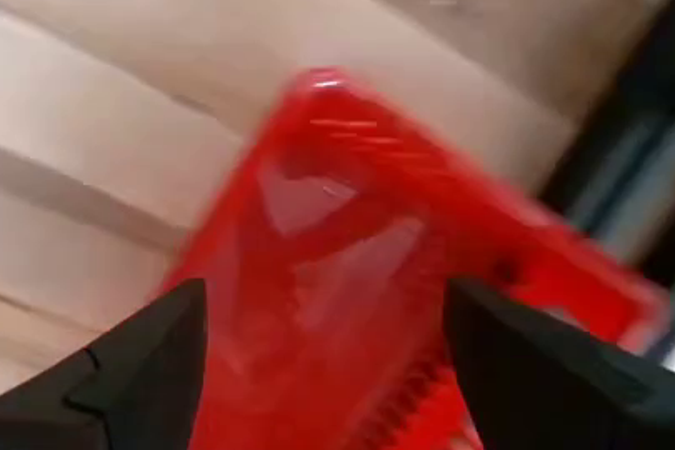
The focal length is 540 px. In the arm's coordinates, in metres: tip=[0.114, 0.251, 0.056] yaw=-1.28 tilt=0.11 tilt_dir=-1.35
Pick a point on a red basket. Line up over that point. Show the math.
Red basket: pixel (354, 305)
Spot straight below the gripper: (292, 193)
Error right in the image ≈ 0.021 m
Error up in the image ≈ -0.040 m
Image right, in the arm's axes = (cos(yaw), sin(yaw)) = (cos(-1.28), sin(-1.28)) = (0.287, -0.958)
Image up, in the arm's axes = (-sin(yaw), cos(yaw)) = (0.958, 0.287)
Move = error right × image right + error up × image up = 0.021 × (0.287, -0.958) + (-0.040) × (0.958, 0.287) = (-0.032, -0.032) m
Goal = tip + move = (0.114, 0.251) + (-0.032, -0.032) = (0.082, 0.219) m
Length of the move = √((-0.032)² + (-0.032)²) = 0.045 m
Lined up already (within 0.02 m)? 0.045 ≥ 0.02, so no
